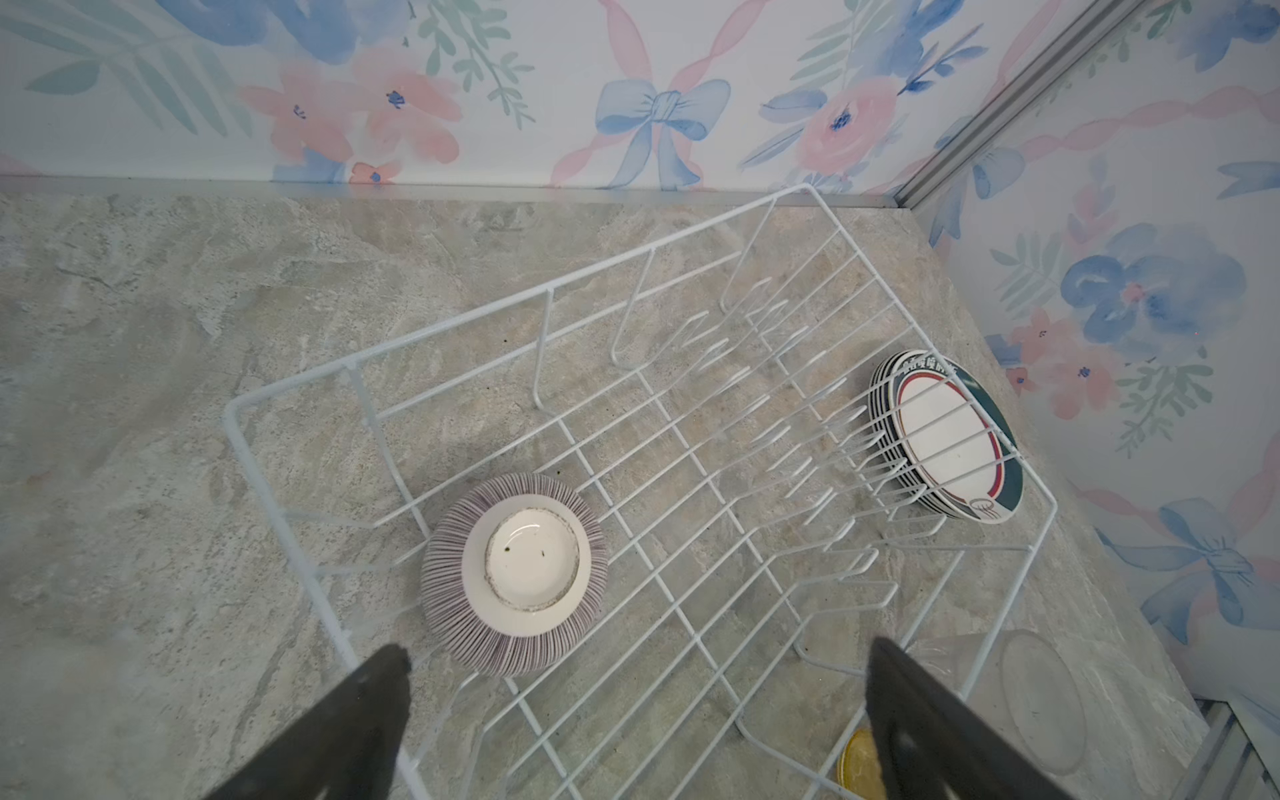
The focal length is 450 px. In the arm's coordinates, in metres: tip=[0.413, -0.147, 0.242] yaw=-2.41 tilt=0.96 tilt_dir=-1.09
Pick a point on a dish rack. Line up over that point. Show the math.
Dish rack: at (664, 379)
Going straight down, the gripper lands at: (519, 655)
Error right in the image ≈ 0.118 m
Error up in the image ≈ 0.207 m
Image right, in the arm's axes = (cos(yaw), sin(yaw)) = (cos(-2.41), sin(-2.41)) = (-0.744, -0.668)
Image up, in the arm's axes = (-sin(yaw), cos(yaw)) = (0.668, -0.744)
Move = error right × image right + error up × image up = 0.118 × (-0.744, -0.668) + 0.207 × (0.668, -0.744) = (0.050, -0.233) m
New position = tip + move = (0.413, -0.147) + (0.050, -0.233) = (0.463, -0.380) m
Length of the move = √(0.050² + (-0.233)²) = 0.238 m
Lined up before the move (within 0.02 m)? 0.238 ≥ 0.02, so no
